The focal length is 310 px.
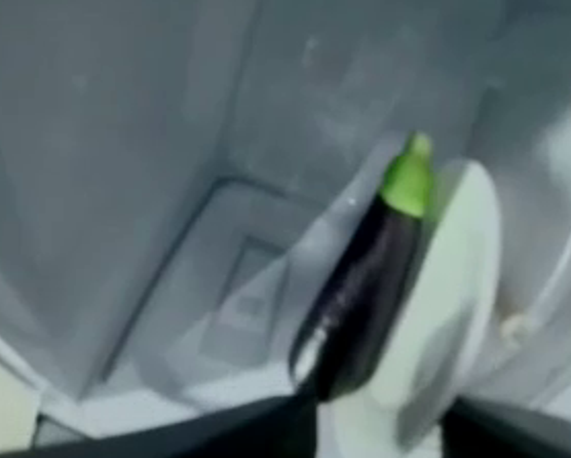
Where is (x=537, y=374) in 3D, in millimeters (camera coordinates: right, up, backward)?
(70, -42, -63)

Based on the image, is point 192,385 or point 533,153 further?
point 192,385

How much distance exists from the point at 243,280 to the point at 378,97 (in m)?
0.20

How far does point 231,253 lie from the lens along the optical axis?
284mm

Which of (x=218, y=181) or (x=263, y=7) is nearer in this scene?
(x=263, y=7)

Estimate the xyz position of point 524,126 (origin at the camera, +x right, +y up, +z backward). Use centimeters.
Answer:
(10.5, 5.0, -11.0)

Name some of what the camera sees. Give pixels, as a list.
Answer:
- eggplant (360, 282)
- microwave (58, 37)

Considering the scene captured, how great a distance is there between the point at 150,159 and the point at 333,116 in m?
0.16

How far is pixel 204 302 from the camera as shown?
9.67 inches

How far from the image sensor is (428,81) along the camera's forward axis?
0.751ft

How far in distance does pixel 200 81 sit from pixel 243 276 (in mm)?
160

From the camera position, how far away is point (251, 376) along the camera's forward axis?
0.715 ft

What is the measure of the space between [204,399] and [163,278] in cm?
9.3

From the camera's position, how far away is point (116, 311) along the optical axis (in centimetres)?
19.6

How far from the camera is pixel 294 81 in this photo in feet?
0.85

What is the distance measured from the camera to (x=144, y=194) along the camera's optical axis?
0.680 ft

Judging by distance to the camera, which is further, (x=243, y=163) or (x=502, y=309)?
(x=243, y=163)

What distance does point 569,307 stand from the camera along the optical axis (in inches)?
2.36
